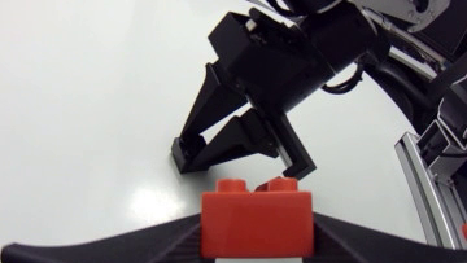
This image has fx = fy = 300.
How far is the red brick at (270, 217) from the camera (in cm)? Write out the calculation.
Actual span: about 3.3 cm
Endpoints: (200, 217), (313, 217)
Span in the image = 313 - 200 = 113 px
Distance from the camera = focal length * actual span / span in the image = 300 * 3.3 / 113 = 8.8 cm
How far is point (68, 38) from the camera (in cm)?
36.9
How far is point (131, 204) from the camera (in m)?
0.233
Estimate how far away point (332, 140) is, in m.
0.430
